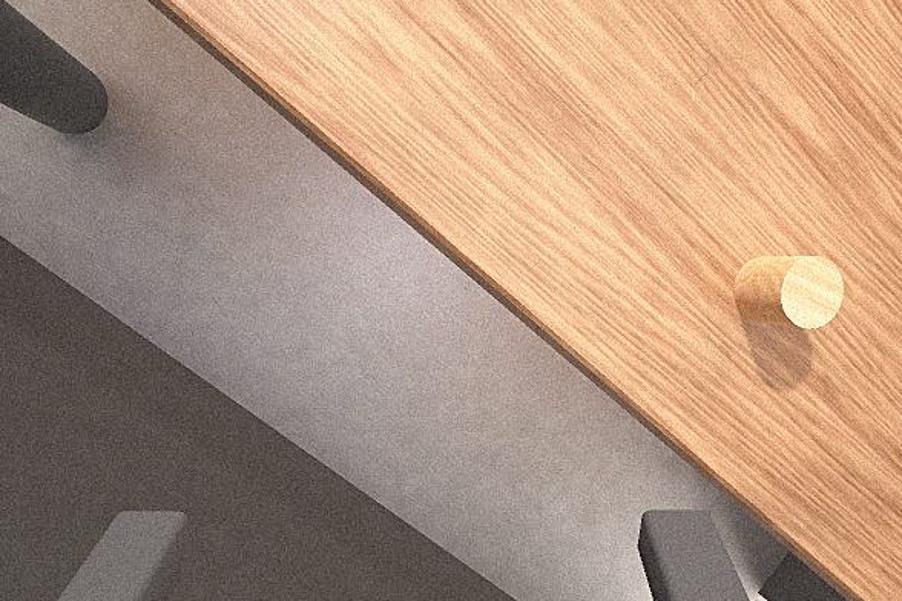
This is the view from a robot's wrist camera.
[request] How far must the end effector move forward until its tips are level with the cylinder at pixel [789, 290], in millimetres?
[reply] 144 millimetres
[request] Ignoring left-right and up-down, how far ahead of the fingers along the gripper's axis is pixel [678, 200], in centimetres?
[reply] 18.0 centimetres
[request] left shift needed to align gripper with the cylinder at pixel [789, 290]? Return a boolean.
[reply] False
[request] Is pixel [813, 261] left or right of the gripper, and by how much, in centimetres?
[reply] Right: 14.3 centimetres
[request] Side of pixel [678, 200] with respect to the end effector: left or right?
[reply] Right
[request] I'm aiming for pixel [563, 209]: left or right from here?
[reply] Right
